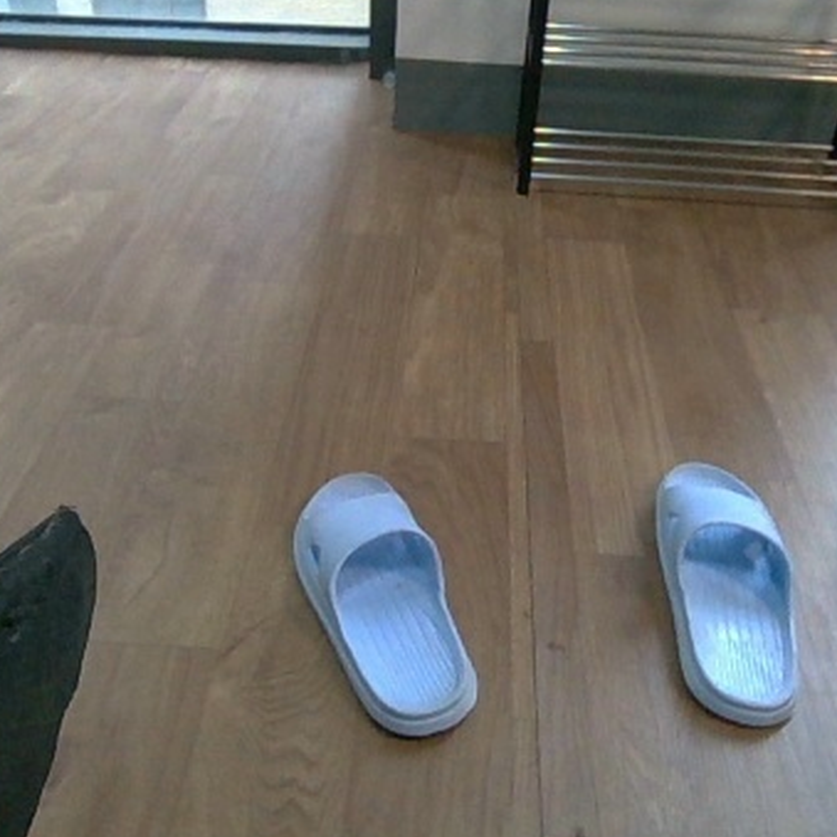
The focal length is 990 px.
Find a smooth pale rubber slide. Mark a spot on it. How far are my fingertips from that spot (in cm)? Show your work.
Where the fingertips would meet: at (483, 545), depth ≈ 10.2 cm
Smooth pale rubber slide: at (366, 559), depth ≈ 75.9 cm
Ahead = object depth - fingertip depth = 75.9 - 10.2 = 65.7 cm
Right of the fingertips ≈ -3.2 cm
Down from the fingertips ≈ 14.9 cm
Straight-line distance = √(ahead² + right² + down²) = √(65.7² + (-3.2)² + 14.9²) = 67.4 cm
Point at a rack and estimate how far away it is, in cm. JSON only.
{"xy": [571, 156], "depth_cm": 148.0}
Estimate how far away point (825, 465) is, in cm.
87.9
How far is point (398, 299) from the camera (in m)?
1.122
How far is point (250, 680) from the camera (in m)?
0.684
